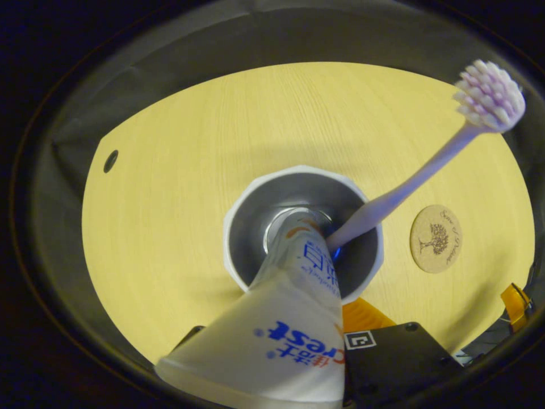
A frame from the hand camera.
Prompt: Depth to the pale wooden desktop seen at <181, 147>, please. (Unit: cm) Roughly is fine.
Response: around 24 centimetres

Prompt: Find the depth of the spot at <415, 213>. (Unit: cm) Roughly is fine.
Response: around 17 centimetres

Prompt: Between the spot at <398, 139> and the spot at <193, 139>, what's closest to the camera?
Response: the spot at <398, 139>

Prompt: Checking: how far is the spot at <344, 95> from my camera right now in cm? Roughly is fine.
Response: around 23 centimetres

